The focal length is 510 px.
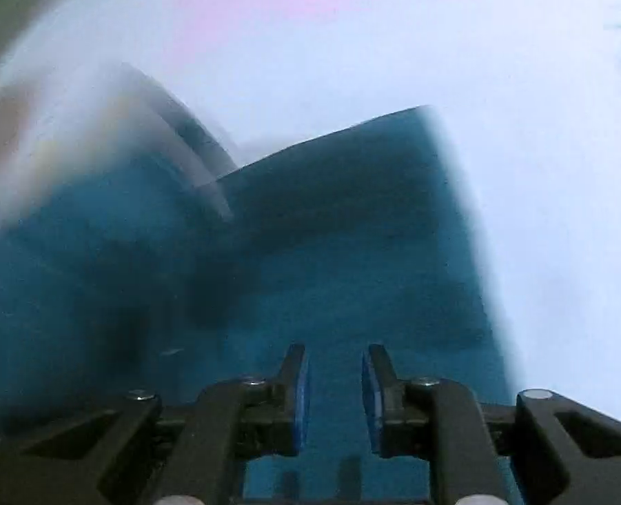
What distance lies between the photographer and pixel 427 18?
0.29 metres

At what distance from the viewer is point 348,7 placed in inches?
12.74

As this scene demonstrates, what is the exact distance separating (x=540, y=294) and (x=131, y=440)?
0.17m

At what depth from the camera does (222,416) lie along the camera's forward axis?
0.09m

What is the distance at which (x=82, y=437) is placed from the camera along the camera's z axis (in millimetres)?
81

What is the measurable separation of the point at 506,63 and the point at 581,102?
0.160 feet

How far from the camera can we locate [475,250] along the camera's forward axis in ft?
0.69

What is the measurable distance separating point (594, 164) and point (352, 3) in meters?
0.20

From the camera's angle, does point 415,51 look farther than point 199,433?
Yes

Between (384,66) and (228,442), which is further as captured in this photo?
(384,66)

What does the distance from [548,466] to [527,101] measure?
0.691 feet

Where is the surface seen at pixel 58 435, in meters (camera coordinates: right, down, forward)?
(-0.044, 0.031, 0.078)

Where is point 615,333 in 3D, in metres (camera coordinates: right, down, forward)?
(0.118, 0.032, 0.175)

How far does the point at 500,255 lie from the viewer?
0.21 metres

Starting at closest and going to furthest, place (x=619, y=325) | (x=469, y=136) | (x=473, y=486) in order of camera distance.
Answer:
(x=473, y=486)
(x=619, y=325)
(x=469, y=136)

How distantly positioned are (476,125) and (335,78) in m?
0.10

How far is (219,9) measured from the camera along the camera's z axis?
0.40 m

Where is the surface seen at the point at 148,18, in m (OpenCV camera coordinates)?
(-0.164, -0.232, 0.463)

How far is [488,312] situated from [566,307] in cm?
3.2

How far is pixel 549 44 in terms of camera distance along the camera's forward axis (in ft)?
0.79

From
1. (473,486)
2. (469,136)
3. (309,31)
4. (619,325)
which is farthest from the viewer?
(309,31)

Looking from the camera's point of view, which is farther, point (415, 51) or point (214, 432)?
point (415, 51)

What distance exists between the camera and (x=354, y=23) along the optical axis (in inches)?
12.34
